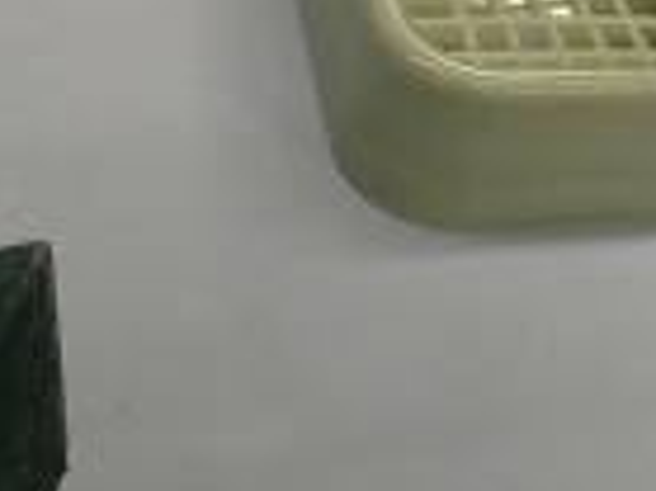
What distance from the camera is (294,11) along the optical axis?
216 mm

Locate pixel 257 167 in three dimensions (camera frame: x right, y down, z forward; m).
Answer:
(-0.013, -0.014, 0.187)

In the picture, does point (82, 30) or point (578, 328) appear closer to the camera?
point (578, 328)

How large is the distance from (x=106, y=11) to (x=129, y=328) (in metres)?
0.08

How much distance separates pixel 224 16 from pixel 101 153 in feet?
0.15

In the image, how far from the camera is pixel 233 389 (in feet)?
0.52

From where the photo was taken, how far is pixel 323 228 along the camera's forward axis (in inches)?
7.11

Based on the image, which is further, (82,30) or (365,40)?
(82,30)

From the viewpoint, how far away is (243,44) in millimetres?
207

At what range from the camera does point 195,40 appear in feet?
0.68

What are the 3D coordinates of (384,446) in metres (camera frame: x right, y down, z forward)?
(0.008, 0.030, 0.156)

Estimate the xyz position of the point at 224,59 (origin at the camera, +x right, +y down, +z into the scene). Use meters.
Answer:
(-0.021, -0.037, 0.204)

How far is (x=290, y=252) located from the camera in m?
0.18

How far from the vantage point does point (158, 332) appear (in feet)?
0.53

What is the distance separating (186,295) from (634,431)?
0.07 m

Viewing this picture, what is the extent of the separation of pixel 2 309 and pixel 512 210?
0.379 feet

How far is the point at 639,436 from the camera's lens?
16.3cm

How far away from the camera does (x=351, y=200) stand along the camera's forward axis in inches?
7.29

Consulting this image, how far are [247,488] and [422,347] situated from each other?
0.04 metres
